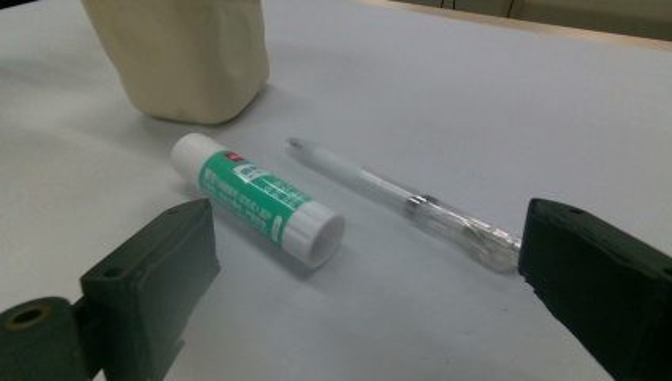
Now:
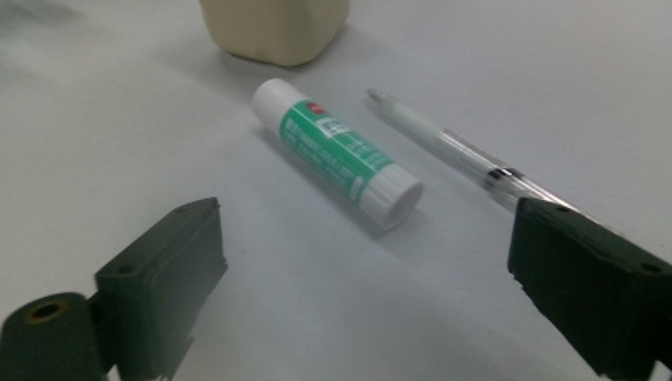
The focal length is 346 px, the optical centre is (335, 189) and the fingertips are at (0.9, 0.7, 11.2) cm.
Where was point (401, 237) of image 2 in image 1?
[329, 274]
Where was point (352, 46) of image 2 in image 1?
[273, 104]
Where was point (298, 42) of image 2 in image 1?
[219, 100]
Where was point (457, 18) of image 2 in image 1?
[368, 74]
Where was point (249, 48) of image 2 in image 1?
[170, 109]
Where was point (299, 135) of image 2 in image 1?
[217, 183]
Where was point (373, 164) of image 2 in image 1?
[291, 202]
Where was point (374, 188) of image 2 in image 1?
[294, 225]
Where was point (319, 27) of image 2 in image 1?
[239, 86]
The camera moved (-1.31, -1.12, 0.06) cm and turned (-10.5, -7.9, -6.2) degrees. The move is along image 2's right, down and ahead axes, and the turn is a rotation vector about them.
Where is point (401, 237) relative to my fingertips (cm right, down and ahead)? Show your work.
Same point in image 1: (329, 274)
Lens distortion: small
Corrected for the turn = (329, 274) rotated by (10.5, 7.9, 6.2) degrees = (371, 211)
Disparity in x = 371 − 401 = -30 px
Pixels from centre = 371 − 335 = 36 px
Depth = (focal length × move right − pixels from centre × move ahead) / disparity = (346 × (-1.31) − 36 × 0.06) / (-30) = (-453.26 − 2.16) / (-30) = -455.42 / (-30) = 15.2 cm
Right of the camera = (x − centre x) × depth / focal length = (401 − 335) × 15.2 / 346 = 2.9 cm
Down from the camera = (y − centre y) × depth / focal length = (237 − 189) × 15.2 / 346 = 2.1 cm
From the fingertips = (right, down, depth) − fingertips = (2.9, 2.1, 15.2) − (0.9, 0.7, 11.2) = (2.0, 1.4, 4.0) cm
Between the fingers? no
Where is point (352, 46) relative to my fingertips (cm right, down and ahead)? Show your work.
Same point in image 1: (273, 104)
Lens distortion: small
Corrected for the turn = (273, 104) rotated by (10.5, 7.9, 6.2) degrees = (332, 30)
Disparity in x = 332 − 352 = -20 px
Pixels from centre = 332 − 335 = -3 px
Depth = (focal length × move right − pixels from centre × move ahead) / disparity = (346 × (-1.31) − (-3) × 0.06) / (-20) = (-453.26 − (-0.18)) / (-20) = -453.08 / (-20) = 22.7 cm
Right of the camera = (x − centre x) × depth / focal length = (352 − 335) × 22.7 / 346 = 1.1 cm
Down from the camera = (y − centre y) × depth / focal length = (46 − 189) × 22.7 / 346 = -9.4 cm
From the fingertips = (right, down, depth) − fingertips = (1.1, -9.4, 22.7) − (0.9, 0.7, 11.2) = (0.2, -10.1, 11.5) cm
Between the fingers? no
